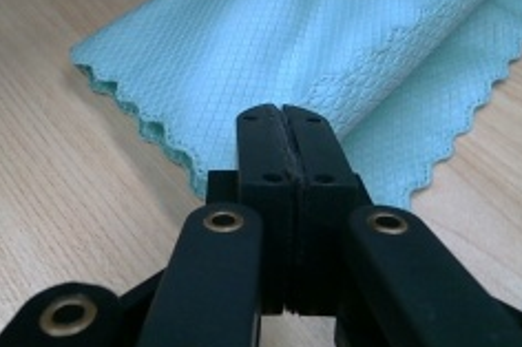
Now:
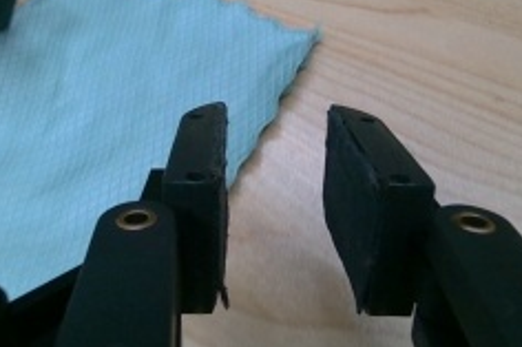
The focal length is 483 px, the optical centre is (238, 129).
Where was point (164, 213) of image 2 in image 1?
on the gripper
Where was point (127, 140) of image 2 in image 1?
out of view
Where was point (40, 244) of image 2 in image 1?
out of view
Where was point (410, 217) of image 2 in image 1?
on the gripper
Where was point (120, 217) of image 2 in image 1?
on the gripper
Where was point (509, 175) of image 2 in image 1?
out of view
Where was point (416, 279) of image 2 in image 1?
on the gripper
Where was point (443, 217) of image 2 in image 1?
on the gripper
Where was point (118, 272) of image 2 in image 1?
on the gripper
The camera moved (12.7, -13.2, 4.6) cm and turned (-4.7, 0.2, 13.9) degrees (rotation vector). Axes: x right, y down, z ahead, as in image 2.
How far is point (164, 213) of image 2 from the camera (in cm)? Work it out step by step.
In image 1: it moves with the camera, so can't triangulate
Depth ≈ 7.0 cm
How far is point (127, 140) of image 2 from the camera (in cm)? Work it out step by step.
In image 1: out of view, so can't triangulate
Depth ≈ 16.4 cm
